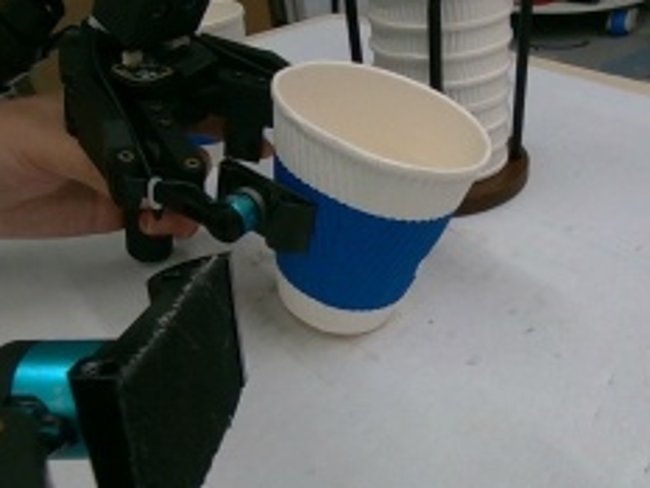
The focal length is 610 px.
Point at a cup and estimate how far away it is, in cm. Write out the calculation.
Position in the image: (372, 124)
Edges: (382, 71), (382, 322)
Size in the image = 322 - 71 = 251 px
Real size: about 10.4 cm
Depth = focal length * real size / size in the image = 610 * 10.4 / 251 = 25.3 cm
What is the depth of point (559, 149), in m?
0.403
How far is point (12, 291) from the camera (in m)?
0.319
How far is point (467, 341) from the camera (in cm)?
26.5
